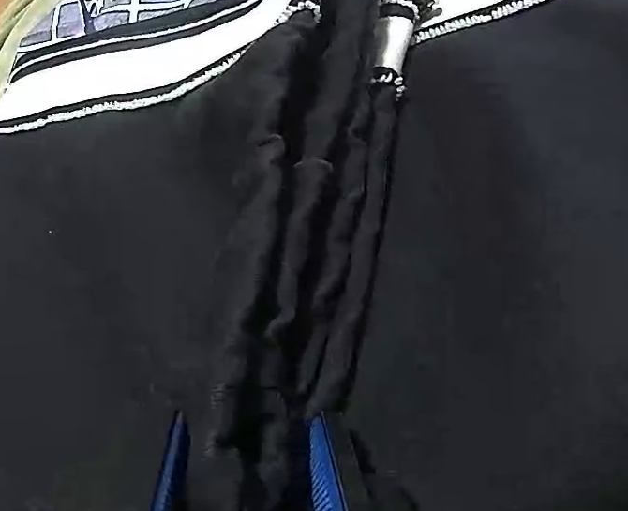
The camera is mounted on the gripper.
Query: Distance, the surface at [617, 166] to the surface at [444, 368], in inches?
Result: 2.5
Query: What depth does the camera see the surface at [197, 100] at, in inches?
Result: 7.7
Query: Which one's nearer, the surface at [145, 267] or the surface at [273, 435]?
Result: surface at [273, 435]
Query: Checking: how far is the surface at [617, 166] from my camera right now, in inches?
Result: 4.9
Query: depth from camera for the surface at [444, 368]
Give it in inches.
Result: 4.9
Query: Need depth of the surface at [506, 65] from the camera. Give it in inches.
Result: 6.3
